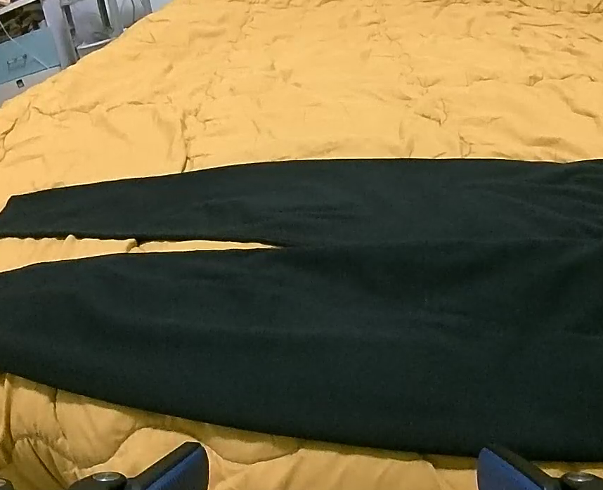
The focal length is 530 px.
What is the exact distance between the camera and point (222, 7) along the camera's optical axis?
4.291 feet

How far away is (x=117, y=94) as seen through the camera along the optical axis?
2.915ft

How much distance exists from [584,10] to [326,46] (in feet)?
2.74

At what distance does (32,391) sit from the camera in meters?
0.35

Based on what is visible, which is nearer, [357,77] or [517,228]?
[517,228]

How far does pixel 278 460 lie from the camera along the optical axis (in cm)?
28.8

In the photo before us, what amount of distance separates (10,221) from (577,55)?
39.93 inches

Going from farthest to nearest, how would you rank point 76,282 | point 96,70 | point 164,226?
point 96,70
point 164,226
point 76,282

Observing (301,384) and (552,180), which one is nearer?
(301,384)

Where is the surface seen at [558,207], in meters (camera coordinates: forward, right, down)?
(0.480, 0.251, -0.044)

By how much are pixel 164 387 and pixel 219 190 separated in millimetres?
287

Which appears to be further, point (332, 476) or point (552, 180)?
point (552, 180)

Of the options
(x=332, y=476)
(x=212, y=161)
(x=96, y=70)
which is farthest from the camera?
(x=96, y=70)

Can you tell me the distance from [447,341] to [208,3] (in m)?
1.29

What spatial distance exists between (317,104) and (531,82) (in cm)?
35.0

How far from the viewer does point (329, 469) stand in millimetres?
279

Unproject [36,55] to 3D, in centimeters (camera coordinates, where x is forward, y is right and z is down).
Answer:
(192.1, -110.3, -82.4)

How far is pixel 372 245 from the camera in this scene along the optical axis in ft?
1.39

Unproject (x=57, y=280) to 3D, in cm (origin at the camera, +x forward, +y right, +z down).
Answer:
(44.0, -22.0, 2.5)

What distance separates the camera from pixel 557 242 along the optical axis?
1.275 ft

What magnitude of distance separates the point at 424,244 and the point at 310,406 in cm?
17.0

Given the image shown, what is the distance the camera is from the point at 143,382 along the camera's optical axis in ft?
1.09

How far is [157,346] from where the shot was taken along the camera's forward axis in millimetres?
356
